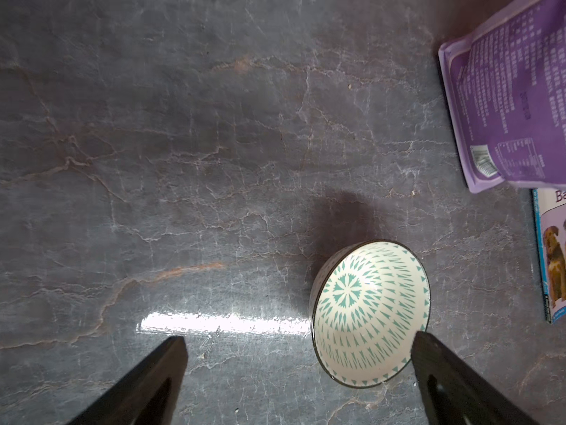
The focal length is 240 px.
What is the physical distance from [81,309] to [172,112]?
16.0 cm

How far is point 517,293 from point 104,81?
21.29 inches

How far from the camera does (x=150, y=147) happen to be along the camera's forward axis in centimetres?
20.0

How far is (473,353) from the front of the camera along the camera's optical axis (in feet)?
1.02

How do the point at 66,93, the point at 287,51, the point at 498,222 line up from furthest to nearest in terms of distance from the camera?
the point at 498,222, the point at 287,51, the point at 66,93

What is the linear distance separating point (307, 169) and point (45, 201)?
205 millimetres

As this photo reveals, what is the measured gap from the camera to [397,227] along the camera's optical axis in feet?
0.87

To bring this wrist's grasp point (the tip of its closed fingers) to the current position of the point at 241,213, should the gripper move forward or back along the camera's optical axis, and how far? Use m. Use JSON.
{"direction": "forward", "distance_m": 0.126}

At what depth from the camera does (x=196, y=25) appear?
203mm

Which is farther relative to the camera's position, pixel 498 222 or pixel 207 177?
pixel 498 222

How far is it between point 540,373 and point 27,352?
25.12 inches

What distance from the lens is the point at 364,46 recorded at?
0.798 ft

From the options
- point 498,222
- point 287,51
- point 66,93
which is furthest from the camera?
point 498,222

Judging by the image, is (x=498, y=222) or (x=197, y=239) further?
(x=498, y=222)

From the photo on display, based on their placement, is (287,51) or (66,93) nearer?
(66,93)

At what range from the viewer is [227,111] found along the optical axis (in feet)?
0.70

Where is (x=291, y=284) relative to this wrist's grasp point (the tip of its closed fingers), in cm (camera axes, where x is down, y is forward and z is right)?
(1.7, 14.1, 0.2)

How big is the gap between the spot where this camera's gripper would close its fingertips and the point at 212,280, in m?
0.14

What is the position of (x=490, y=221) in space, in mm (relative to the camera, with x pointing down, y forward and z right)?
(12, 306, 284)

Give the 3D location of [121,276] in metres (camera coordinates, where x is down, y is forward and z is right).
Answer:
(0.047, 0.200, -0.128)

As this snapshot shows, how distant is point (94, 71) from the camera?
0.19m

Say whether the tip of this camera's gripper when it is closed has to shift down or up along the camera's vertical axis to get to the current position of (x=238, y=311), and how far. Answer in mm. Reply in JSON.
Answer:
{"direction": "down", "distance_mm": 35}

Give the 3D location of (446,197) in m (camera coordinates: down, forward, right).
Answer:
(-0.018, 0.283, 0.204)

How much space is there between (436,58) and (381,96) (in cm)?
9.1

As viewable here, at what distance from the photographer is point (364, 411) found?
0.27 meters

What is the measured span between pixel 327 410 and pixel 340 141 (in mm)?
268

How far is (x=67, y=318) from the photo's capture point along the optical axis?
0.19 meters
